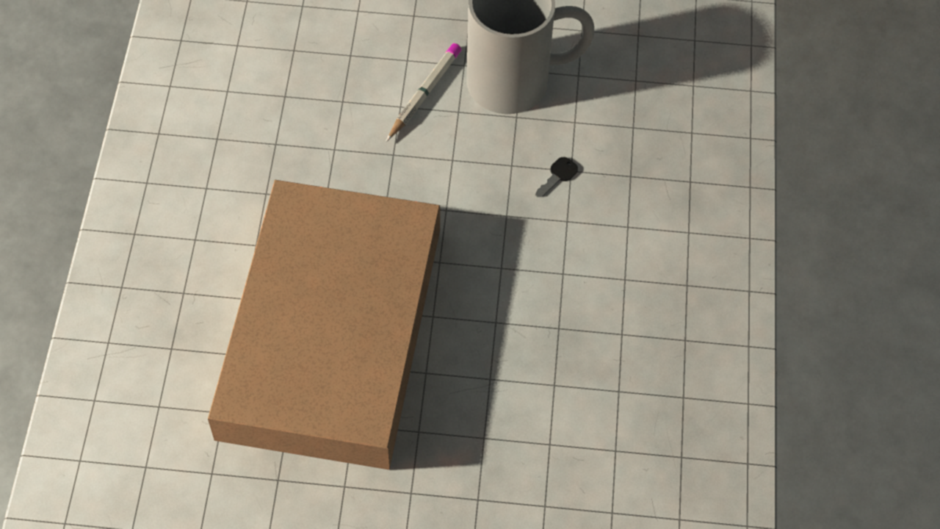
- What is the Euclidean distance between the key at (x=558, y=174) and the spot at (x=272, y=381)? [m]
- 0.31 m
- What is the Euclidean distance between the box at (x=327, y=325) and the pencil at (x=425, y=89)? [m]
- 0.26 m
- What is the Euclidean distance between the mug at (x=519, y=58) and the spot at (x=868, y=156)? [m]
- 1.09 m
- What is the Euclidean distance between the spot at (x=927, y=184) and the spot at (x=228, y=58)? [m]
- 1.20 m
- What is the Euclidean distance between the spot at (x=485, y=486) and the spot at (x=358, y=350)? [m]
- 0.14 m
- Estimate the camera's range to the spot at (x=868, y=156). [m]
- 2.23 m
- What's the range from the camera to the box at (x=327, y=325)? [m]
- 1.19 m
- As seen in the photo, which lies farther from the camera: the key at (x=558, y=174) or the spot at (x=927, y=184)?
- The spot at (x=927, y=184)
